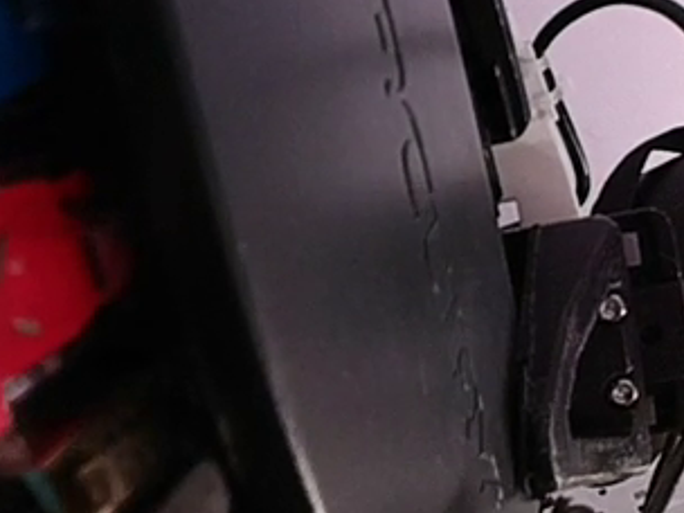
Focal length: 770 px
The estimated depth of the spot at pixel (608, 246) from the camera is 6.5 in.
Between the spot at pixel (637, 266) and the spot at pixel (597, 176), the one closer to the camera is the spot at pixel (637, 266).
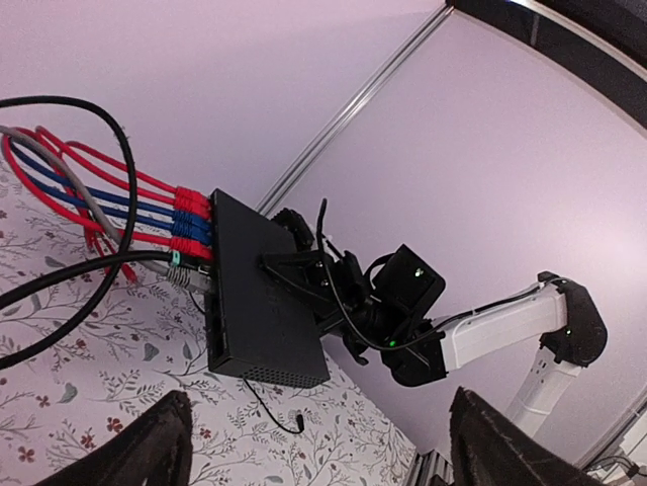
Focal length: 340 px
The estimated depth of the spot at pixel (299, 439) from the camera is 16.3 in.
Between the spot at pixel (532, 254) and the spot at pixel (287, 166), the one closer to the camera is the spot at pixel (532, 254).
